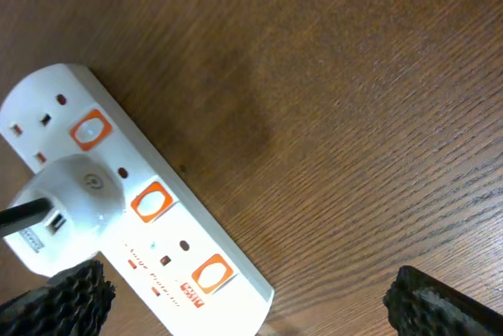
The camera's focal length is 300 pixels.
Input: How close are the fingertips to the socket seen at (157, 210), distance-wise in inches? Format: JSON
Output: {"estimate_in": 4.1}
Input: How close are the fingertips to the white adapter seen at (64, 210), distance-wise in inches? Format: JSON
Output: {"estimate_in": 4.4}
